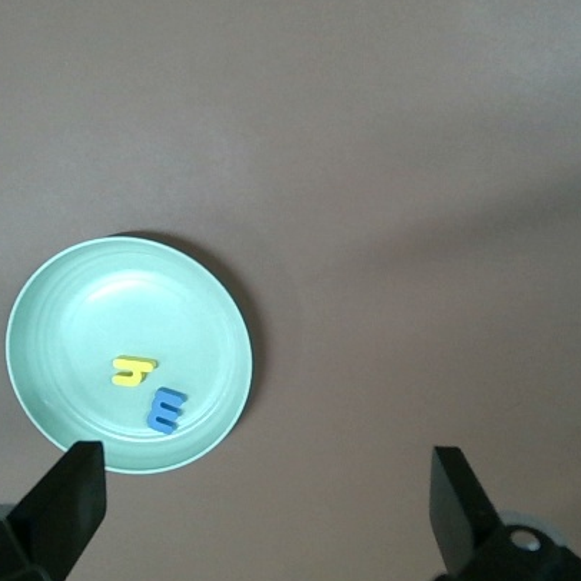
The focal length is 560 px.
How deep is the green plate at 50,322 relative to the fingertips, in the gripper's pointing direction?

29.0 centimeters

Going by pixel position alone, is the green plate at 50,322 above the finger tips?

Yes

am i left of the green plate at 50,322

No

